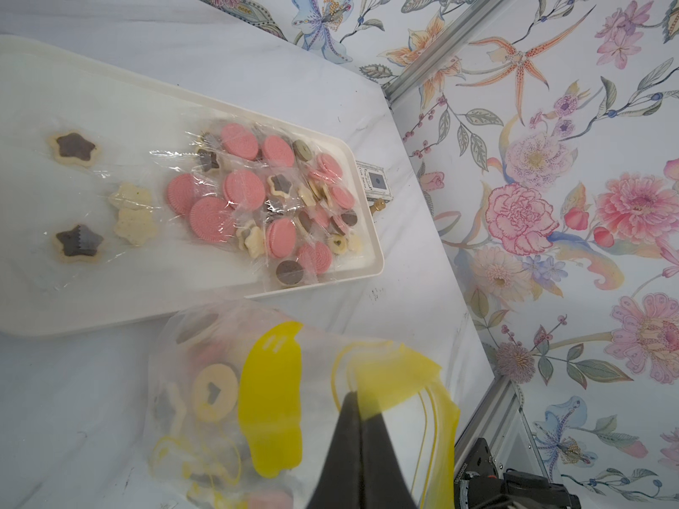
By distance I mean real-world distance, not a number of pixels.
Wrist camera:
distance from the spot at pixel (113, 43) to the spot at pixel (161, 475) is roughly 384 mm
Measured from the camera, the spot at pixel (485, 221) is 649 mm away.
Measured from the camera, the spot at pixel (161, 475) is 225 mm away.
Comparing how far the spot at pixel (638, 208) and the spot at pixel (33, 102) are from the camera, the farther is the spot at pixel (638, 208).
